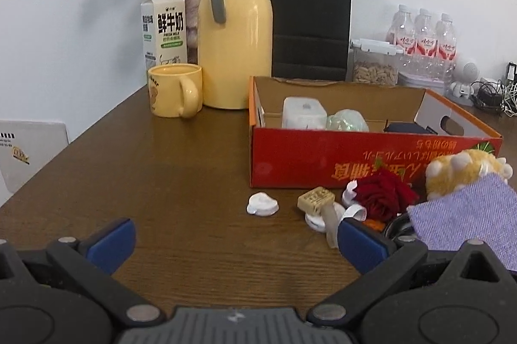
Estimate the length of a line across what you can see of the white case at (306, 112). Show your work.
Real size ≈ 4.7 cm
Edge pixels: (282, 112), (326, 113)
Size in pixels = √((326 - 282)² + (113 - 112)²) = 44 px
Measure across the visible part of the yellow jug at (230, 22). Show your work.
Real size ≈ 13.4 cm
Edge pixels: (197, 22), (272, 24)
Size in pixels = √((272 - 197)² + (24 - 22)²) = 75 px
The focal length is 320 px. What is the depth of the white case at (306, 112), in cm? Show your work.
Distance from the camera = focal length · real size / size in pixels = 320 · 4.7 / 44 = 34.2 cm
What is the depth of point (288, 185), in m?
0.34
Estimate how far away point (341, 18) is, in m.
0.61
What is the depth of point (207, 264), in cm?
24.2
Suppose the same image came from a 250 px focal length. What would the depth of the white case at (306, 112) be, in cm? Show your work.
Distance from the camera = focal length · real size / size in pixels = 250 · 4.7 / 44 = 26.7 cm
